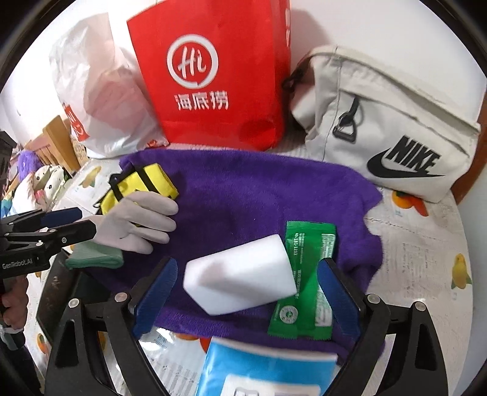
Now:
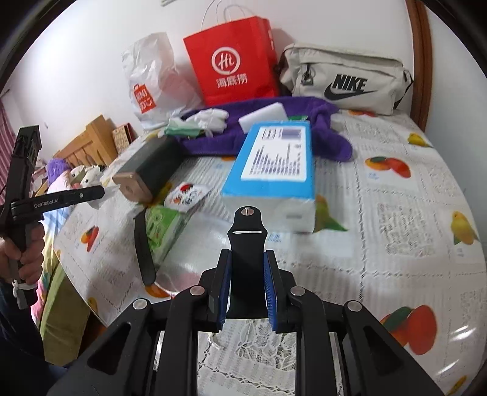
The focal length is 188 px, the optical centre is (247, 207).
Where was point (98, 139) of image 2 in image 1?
[54, 145]
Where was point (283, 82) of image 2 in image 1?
[296, 115]
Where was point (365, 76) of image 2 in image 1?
[440, 150]
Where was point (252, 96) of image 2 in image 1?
[236, 134]
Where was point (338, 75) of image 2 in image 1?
[404, 138]
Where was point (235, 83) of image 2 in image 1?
[206, 106]
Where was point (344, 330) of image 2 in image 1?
on the gripper
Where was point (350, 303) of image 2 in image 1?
on the gripper
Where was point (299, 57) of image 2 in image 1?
[342, 76]
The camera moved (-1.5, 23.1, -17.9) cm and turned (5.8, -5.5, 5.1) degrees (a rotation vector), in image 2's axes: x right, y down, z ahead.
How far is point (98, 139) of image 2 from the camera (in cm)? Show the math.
In image 1: (54, 145)
Lens distortion: too large to triangulate
Depth by eye ≈ 75.9 cm
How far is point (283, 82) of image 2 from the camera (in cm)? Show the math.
In image 1: (296, 115)
Lens distortion: too large to triangulate
Depth by eye ≈ 42.8 cm
